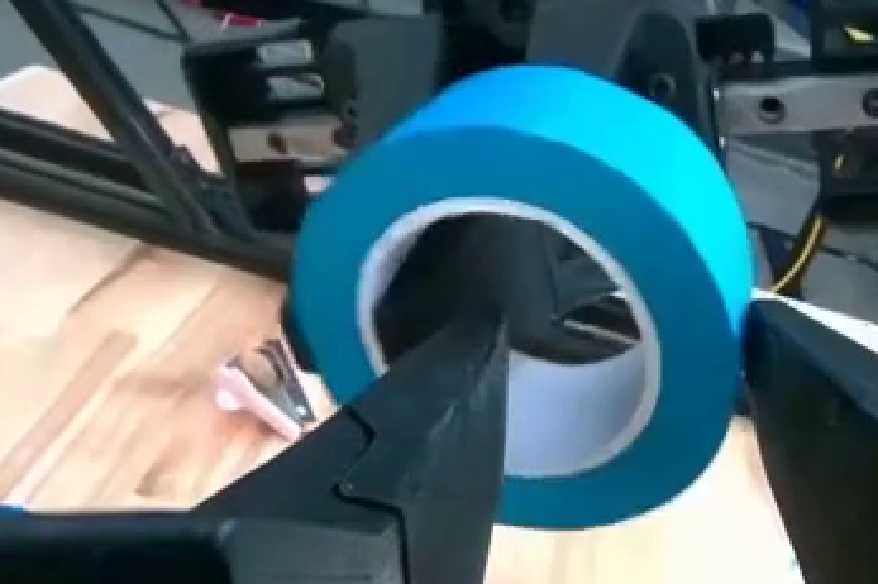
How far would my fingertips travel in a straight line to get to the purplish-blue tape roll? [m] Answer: Around 0.032 metres.
